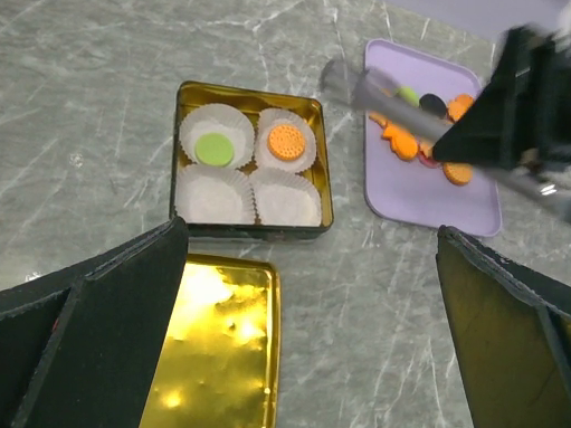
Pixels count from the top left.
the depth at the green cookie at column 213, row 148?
50.5 centimeters
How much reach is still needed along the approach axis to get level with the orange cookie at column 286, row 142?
30.1 centimeters
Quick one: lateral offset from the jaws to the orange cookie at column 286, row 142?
4.9 centimeters to the left
